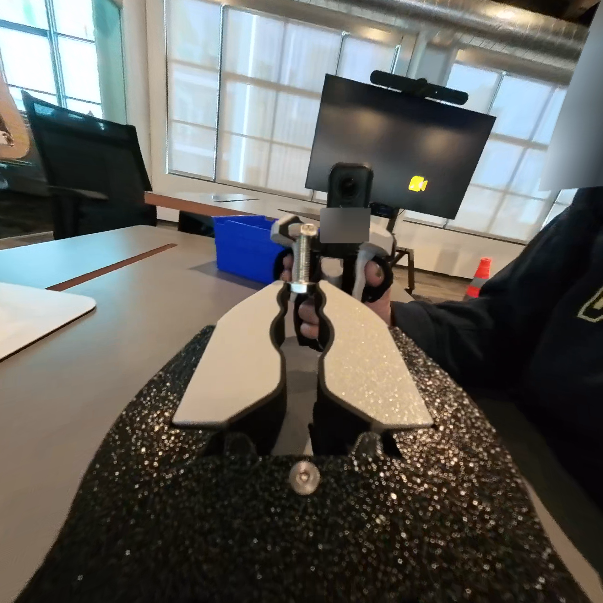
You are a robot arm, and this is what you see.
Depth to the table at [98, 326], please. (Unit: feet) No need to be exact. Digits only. 1
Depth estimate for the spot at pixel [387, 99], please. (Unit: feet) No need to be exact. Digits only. 8
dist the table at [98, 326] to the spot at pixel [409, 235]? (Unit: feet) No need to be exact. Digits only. 14
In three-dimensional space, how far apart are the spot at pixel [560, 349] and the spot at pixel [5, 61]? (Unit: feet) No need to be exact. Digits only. 20
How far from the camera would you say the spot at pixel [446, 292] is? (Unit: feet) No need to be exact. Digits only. 11
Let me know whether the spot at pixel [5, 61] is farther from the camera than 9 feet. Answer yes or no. Yes.
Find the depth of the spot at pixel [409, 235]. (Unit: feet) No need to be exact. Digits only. 13
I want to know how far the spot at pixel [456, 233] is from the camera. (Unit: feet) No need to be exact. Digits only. 13
